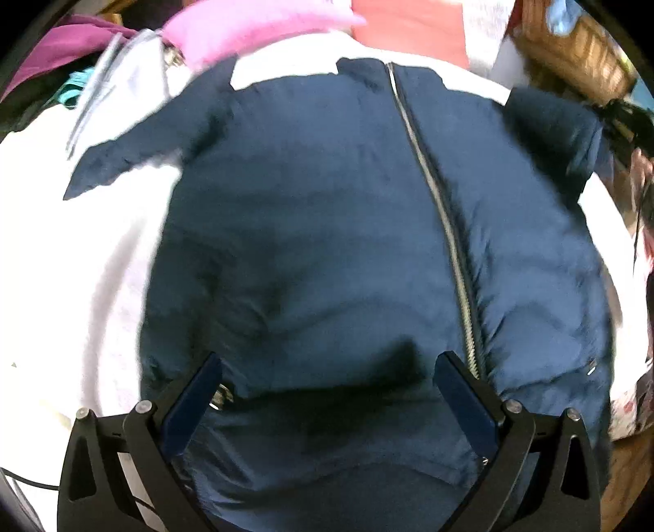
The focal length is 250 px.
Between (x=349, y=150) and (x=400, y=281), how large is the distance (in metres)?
0.14

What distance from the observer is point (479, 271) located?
155mm

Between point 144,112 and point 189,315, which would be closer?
point 189,315

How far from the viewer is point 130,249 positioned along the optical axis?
7.30 inches

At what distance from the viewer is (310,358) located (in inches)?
5.19

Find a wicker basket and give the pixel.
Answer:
(572, 44)

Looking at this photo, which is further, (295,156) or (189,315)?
(295,156)

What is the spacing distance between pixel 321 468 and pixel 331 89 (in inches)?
15.24

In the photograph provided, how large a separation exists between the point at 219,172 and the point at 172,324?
13.6 cm

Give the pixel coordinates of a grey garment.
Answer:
(122,73)

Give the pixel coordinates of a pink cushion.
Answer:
(261,24)

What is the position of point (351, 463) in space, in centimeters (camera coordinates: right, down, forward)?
(1.3, 9.2, 10.2)

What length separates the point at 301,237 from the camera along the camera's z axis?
0.16 meters

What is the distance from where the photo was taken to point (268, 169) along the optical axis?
0.19 metres

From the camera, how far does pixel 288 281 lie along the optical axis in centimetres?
15.0

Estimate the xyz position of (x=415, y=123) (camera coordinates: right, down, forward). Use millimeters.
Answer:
(102, -179, 234)

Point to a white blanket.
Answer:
(82, 245)

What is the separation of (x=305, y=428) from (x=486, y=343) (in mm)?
120

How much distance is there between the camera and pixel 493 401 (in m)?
0.07

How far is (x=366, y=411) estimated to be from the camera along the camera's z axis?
0.12 metres

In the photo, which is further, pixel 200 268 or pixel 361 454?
pixel 200 268

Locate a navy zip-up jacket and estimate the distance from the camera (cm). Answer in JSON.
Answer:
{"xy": [327, 245], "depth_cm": 16.0}
